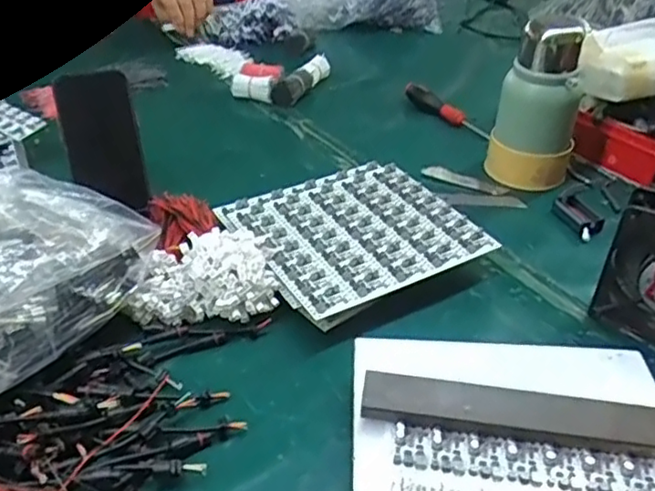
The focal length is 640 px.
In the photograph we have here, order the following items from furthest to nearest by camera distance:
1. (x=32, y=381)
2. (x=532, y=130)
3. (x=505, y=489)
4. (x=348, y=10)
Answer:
(x=348, y=10) → (x=532, y=130) → (x=32, y=381) → (x=505, y=489)

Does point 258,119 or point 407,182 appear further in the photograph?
point 258,119

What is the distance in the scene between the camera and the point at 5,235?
45.7cm

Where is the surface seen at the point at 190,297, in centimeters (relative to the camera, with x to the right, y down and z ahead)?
(-11.5, 4.3, 53.2)

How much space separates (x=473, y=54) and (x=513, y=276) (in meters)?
0.64

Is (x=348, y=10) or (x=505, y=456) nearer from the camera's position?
(x=505, y=456)

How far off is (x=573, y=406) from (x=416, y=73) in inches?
33.06

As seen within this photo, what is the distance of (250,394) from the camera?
488 millimetres

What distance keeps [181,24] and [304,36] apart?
0.20m

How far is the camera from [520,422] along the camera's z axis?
1.350 feet

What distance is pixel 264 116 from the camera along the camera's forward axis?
0.86m

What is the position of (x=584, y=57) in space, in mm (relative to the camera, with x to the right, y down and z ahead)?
(303, -221, 748)

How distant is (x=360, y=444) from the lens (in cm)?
41.2

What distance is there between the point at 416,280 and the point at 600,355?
158 millimetres

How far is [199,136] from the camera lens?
2.647ft

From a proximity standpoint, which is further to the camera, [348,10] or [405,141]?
[348,10]

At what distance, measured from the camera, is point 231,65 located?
3.163 feet

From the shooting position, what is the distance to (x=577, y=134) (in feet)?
2.53

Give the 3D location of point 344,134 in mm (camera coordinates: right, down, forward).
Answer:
(24, -160, 919)

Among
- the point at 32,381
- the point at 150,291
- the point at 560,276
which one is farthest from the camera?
the point at 560,276

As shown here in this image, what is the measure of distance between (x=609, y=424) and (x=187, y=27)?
0.86 meters

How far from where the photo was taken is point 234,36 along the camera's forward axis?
1.06m

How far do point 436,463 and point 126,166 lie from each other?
1.425 feet
